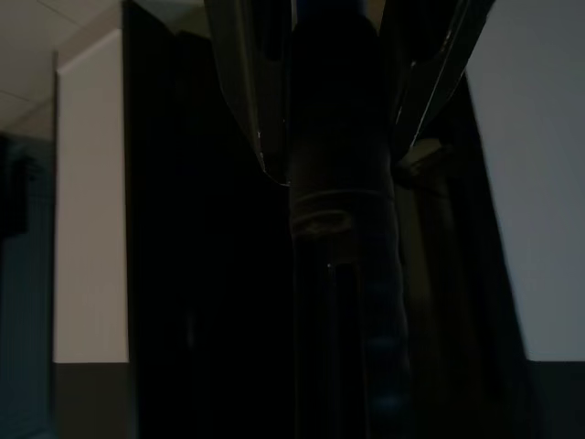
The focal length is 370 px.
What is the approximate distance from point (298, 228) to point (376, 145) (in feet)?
0.078

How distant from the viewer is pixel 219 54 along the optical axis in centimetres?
6.3

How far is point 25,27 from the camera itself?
0.819 meters

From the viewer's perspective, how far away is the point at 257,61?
64 mm

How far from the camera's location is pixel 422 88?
69mm

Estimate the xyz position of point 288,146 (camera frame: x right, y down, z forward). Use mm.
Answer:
(-1, -14, 78)

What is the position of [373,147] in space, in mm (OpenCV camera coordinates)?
(16, -14, 75)

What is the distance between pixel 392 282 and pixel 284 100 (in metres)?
0.040

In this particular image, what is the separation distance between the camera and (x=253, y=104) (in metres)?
0.070

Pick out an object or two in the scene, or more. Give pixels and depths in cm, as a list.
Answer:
- dark grip [333, 183]: 6.9 cm

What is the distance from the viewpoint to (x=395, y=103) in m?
0.075

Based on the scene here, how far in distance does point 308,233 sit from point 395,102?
0.033 m

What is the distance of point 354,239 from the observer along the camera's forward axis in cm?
6.6

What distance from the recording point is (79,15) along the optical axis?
2.666 ft
